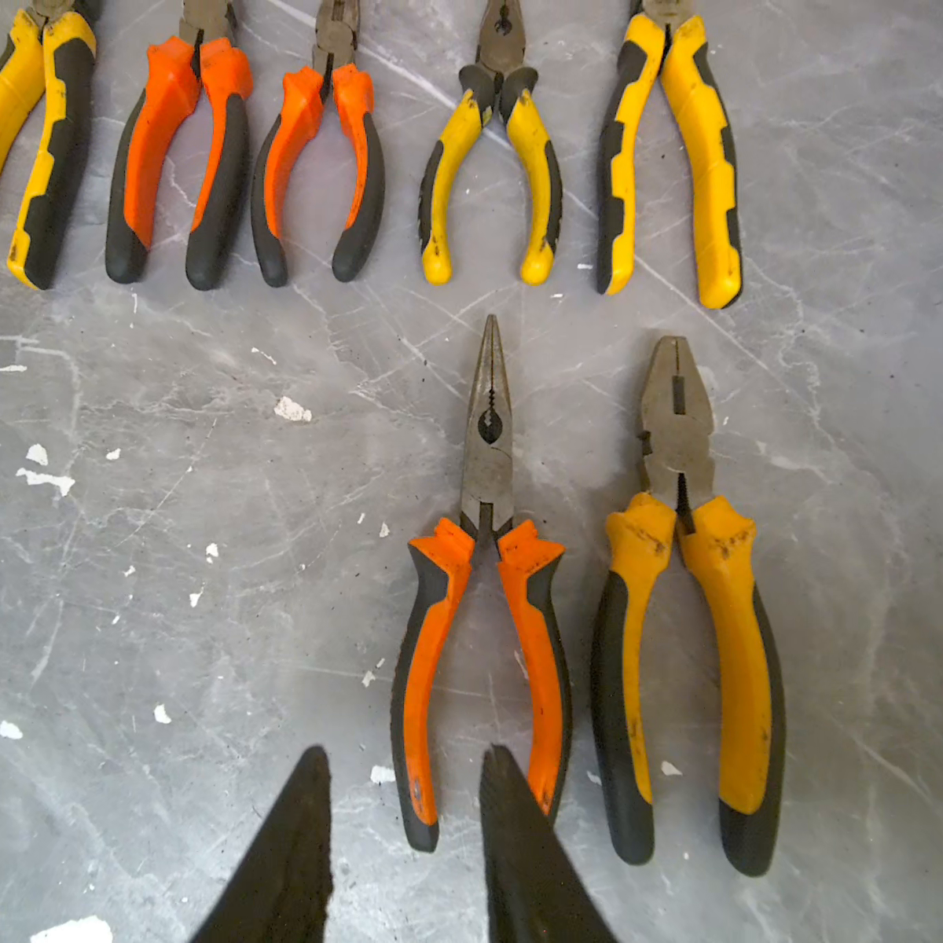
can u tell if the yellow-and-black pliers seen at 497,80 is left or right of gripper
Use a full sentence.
With respect to the fingers, the yellow-and-black pliers seen at 497,80 is located on the right.

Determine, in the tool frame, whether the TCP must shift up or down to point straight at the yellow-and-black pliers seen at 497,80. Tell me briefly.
The gripper should go up.

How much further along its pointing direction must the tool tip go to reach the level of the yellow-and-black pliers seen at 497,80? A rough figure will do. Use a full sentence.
The yellow-and-black pliers seen at 497,80 lies ahead of the gripper tips, along the gripper axis, by 22 centimeters.

